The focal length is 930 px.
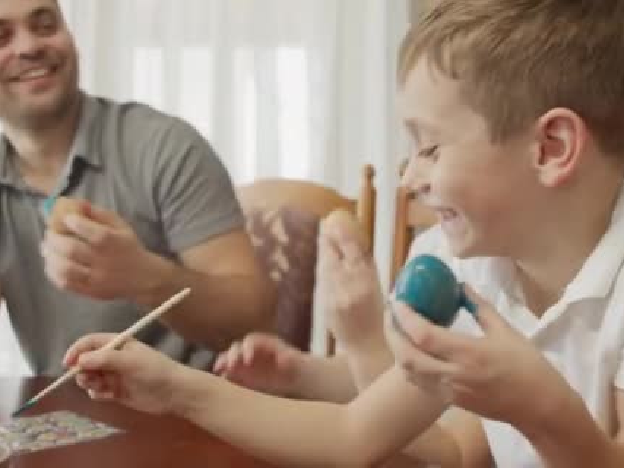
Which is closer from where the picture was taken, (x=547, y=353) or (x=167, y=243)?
(x=547, y=353)

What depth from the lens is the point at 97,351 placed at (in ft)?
2.76

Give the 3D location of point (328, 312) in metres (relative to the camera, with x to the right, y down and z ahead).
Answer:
(0.02, 0.08, 1.00)

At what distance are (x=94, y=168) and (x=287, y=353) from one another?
745 mm

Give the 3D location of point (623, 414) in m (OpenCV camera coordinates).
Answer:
(0.27, 0.16, 0.79)

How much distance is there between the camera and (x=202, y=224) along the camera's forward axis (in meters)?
1.53

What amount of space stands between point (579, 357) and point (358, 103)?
73.5 inches

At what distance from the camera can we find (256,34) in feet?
8.63

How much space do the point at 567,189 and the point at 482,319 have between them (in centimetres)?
24

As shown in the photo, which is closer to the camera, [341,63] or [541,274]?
[541,274]

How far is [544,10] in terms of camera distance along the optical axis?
0.83 meters

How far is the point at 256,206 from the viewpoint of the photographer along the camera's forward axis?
1.83m

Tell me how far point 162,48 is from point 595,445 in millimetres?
2160

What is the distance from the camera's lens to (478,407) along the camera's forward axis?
0.65 meters

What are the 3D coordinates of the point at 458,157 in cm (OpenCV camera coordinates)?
(13, -7, 81)

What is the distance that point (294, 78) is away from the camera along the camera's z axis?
265cm

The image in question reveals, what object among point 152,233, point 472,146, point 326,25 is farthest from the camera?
point 326,25

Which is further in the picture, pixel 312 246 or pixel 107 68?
pixel 107 68

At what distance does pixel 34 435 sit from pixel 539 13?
69cm

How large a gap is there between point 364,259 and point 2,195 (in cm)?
92

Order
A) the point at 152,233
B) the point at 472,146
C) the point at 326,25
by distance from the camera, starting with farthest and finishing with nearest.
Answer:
the point at 326,25, the point at 152,233, the point at 472,146

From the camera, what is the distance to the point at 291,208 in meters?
1.78

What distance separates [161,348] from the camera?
1573mm
